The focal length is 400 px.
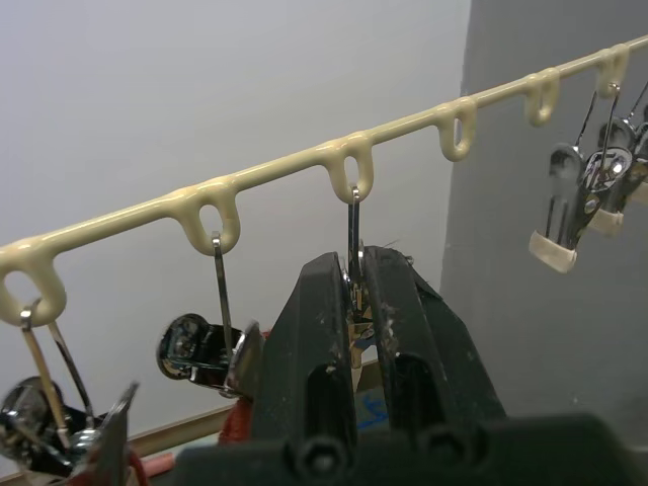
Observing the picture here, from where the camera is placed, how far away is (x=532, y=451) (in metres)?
0.047

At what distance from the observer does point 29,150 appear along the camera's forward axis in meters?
0.628

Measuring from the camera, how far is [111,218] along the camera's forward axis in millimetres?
103

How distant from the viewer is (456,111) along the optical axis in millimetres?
135

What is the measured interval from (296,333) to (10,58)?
0.742 metres

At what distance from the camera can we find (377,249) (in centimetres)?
9.6

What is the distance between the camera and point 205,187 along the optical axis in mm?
107

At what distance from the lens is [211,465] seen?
0.050 metres

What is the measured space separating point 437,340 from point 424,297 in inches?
0.49

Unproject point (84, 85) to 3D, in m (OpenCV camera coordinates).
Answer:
(-0.382, -0.249, 0.620)

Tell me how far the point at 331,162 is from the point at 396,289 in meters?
0.050

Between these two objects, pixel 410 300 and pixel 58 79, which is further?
pixel 58 79

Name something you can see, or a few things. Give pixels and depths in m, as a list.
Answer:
- metal clip [353,264]: 0.097 m

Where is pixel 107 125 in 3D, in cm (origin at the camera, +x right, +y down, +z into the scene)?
(-36.4, -19.7, 65.7)

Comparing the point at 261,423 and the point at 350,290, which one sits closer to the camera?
the point at 261,423

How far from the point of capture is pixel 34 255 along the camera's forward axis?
0.096m
